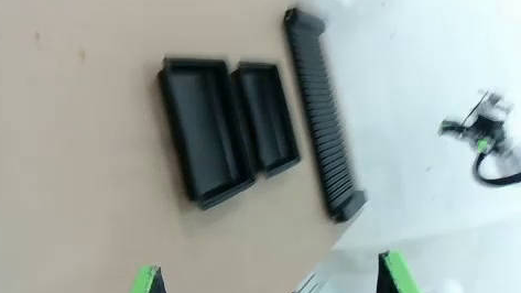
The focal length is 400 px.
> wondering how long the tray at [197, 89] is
Approx. 19.0 centimetres
